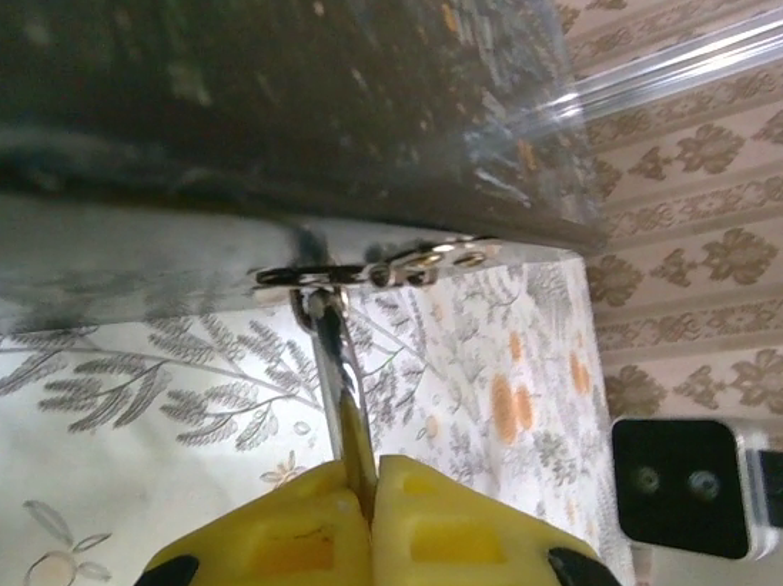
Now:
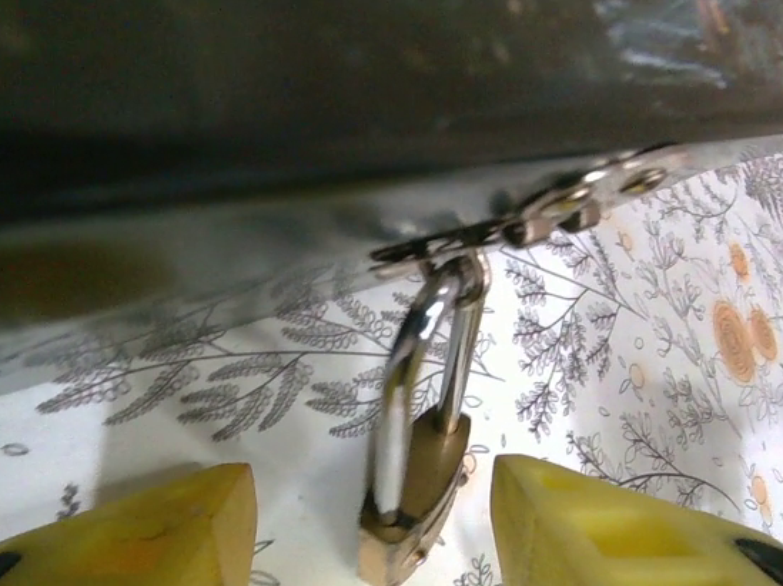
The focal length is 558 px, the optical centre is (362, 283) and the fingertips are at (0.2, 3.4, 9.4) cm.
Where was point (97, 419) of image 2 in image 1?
out of view
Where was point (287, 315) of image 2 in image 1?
[156, 323]
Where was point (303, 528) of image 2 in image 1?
[141, 526]
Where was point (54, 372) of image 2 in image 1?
out of view
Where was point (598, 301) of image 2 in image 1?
[411, 358]
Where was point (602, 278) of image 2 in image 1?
[416, 339]
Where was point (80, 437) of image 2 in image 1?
out of view
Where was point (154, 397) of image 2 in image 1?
[19, 379]
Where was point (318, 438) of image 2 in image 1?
[166, 442]
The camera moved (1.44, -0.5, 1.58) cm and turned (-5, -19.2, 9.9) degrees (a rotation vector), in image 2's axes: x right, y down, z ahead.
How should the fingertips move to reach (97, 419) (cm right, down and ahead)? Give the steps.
Same point in image 1: out of view, so can't triangulate
Estimated depth ≈ 9.2 cm
Right of the camera = (x − centre x) × depth ÷ focal length = (97 − 362) × 9.2 ÷ 558 = -4.4 cm
Down from the camera = (y − centre y) × depth ÷ focal length = (419 − 283) × 9.2 ÷ 558 = 2.2 cm
From the fingertips = (right, down, depth) − fingertips = (-4.4, 2.2, 9.2) − (0.2, 3.4, 9.4) = (-4.6, -1.2, -0.2) cm
Between the fingers? maybe
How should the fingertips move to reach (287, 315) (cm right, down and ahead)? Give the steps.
Same point in image 1: (156, 323)
Lens distortion: small
With the camera's turn undone = (156, 323) rotated by (5, 19.2, -9.9) degrees = (356, 290)
Disparity in x = 356 − 287 = 69 px
Pixels from centre = 356 − 362 = -6 px
Depth = (focal length × move right − pixels from centre × move ahead) ÷ disparity = (558 × 1.44 − (-6) × 1.58) ÷ 69 = (803.52 − (-9.48)) ÷ 69 = 813 ÷ 69 = 11.8 cm
Right of the camera = (x − centre x) × depth ÷ focal length = (287 − 362) × 11.8 ÷ 558 = -1.6 cm
Down from the camera = (y − centre y) × depth ÷ focal length = (315 − 283) × 11.8 ÷ 558 = 0.7 cm
From the fingertips = (right, down, depth) − fingertips = (-1.6, 0.7, 11.8) − (0.2, 3.4, 9.4) = (-1.8, -2.7, 2.4) cm
Between the fingers? no
